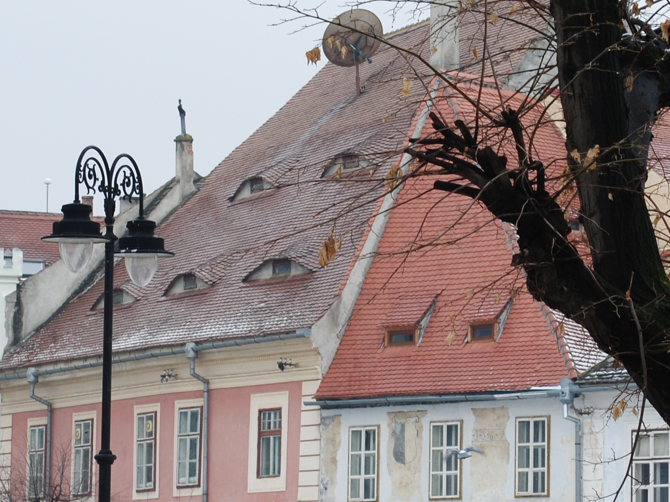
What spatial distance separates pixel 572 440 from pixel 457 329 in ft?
20.1

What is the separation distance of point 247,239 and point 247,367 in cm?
452

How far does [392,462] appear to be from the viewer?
1775 inches

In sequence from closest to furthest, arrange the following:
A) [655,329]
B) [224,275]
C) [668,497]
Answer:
1. [655,329]
2. [668,497]
3. [224,275]

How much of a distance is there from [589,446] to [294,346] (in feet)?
25.7

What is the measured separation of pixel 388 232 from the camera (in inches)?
1890

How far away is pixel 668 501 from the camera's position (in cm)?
4188

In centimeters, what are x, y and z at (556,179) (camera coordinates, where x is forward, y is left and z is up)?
(883, -93, 30)

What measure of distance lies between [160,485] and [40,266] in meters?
17.0

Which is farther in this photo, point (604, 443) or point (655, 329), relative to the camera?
point (604, 443)

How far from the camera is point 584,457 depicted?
42.3 meters

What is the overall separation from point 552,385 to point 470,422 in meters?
2.42

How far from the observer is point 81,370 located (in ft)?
174

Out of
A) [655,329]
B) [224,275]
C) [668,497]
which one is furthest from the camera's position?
[224,275]

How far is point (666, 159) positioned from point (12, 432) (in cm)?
4849

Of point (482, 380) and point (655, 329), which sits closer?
point (655, 329)

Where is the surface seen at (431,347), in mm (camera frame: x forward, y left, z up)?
(45331, -2081, -2096)

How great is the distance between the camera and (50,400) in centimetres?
5474

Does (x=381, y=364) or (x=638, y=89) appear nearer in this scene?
(x=638, y=89)

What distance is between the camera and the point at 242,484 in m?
48.1

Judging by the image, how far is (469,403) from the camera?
1735 inches

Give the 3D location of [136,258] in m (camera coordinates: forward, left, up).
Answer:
(21.76, 2.04, -0.08)

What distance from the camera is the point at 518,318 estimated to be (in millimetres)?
44604
